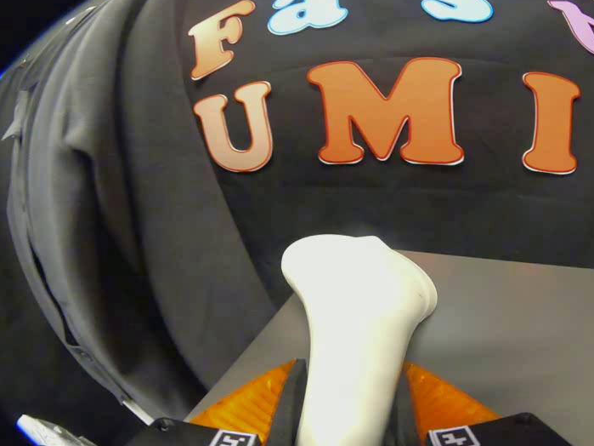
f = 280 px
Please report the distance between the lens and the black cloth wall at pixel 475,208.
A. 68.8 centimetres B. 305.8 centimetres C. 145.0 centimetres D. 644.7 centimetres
A
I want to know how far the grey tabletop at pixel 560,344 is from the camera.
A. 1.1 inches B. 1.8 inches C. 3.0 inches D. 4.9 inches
D
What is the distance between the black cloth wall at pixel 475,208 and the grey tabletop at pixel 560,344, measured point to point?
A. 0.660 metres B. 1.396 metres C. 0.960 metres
A
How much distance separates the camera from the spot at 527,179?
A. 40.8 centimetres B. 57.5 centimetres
B
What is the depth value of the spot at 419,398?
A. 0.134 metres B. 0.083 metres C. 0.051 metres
B
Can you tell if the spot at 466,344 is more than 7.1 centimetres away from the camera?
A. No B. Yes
B
